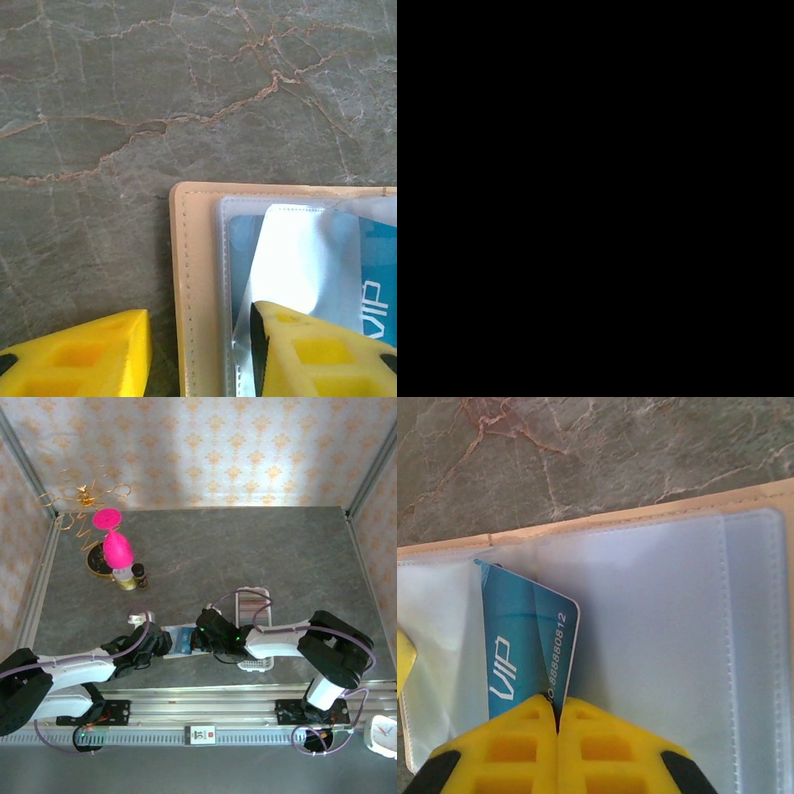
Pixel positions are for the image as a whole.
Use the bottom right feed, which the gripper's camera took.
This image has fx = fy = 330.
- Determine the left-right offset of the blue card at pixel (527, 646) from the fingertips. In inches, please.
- 0.4 in to the left
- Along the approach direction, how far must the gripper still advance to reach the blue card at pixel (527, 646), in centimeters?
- 1.4 cm
